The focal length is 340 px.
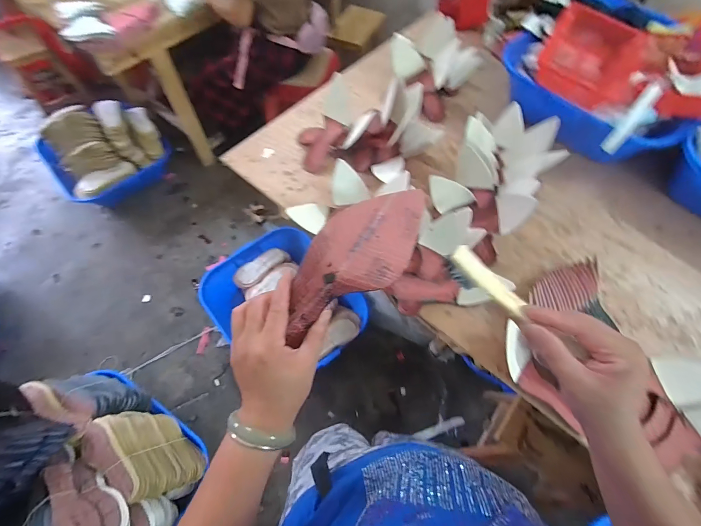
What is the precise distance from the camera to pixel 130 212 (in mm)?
1817

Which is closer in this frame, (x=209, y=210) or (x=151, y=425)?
(x=151, y=425)

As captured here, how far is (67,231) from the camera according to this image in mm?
1786

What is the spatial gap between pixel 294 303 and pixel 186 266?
4.811 feet

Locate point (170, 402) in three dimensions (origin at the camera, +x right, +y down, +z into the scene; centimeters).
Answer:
(-75.0, 58.0, 142.4)

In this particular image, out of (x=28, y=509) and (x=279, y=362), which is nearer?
(x=279, y=362)

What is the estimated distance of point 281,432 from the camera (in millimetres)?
342

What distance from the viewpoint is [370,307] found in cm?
143.6

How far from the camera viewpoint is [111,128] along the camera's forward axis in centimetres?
163.2

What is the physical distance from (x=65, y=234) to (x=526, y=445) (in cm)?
221.5

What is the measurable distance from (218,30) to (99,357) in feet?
5.328

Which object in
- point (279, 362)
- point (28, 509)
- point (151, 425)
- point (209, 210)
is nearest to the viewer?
point (279, 362)

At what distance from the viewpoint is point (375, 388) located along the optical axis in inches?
55.89

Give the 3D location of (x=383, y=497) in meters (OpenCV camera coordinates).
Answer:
(0.029, 0.203, 0.295)

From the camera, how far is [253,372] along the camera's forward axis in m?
0.326

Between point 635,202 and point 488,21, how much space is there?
0.922 meters

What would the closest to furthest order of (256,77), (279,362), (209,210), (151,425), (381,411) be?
1. (279,362)
2. (151,425)
3. (381,411)
4. (256,77)
5. (209,210)

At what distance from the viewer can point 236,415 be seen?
1.133 ft

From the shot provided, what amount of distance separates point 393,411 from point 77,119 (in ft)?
6.508

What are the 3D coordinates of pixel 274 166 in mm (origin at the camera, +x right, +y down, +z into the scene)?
(-222, -282, 997)

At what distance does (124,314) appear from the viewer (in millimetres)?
1544

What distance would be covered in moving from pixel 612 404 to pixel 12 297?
2135 mm

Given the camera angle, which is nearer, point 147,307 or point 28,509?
point 28,509
